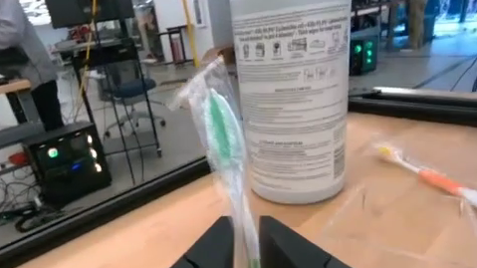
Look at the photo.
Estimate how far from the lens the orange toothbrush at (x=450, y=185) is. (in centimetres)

About 31.2 cm.

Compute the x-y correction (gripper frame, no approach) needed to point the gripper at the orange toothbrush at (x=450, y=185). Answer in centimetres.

22.1 cm right and 6.5 cm down.

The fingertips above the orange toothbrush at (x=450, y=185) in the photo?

No.

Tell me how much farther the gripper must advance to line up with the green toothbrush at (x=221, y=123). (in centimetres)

About 1.7 cm.

